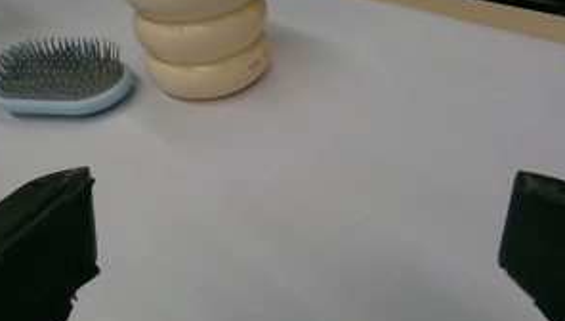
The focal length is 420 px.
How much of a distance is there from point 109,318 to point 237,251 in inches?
2.75

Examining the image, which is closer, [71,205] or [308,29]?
[71,205]

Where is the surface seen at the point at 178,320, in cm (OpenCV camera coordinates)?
(-4.9, 7.5, 19.5)

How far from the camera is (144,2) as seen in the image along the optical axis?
10.44 inches

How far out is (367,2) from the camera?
0.421m

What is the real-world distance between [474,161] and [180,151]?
0.607 ft

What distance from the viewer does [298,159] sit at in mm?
266

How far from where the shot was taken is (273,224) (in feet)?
0.758

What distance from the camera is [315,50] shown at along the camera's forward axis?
0.361 meters

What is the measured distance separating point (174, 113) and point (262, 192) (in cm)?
10.8

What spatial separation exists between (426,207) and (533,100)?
130mm

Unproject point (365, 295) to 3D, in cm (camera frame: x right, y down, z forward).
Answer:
(3.8, 6.3, 19.8)

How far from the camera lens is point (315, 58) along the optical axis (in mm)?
353

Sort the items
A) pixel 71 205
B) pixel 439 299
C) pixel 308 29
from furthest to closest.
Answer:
pixel 308 29 > pixel 439 299 > pixel 71 205

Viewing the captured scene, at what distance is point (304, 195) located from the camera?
0.244 metres

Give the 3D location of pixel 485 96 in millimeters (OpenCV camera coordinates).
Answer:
(142, -45, 300)

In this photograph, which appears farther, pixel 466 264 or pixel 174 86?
pixel 174 86

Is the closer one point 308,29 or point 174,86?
point 174,86

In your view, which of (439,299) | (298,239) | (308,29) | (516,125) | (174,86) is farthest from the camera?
(308,29)

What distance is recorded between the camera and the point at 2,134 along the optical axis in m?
0.307

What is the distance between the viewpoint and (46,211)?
6.7 centimetres

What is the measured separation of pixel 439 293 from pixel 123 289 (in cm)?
15.4

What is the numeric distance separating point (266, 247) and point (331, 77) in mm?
164
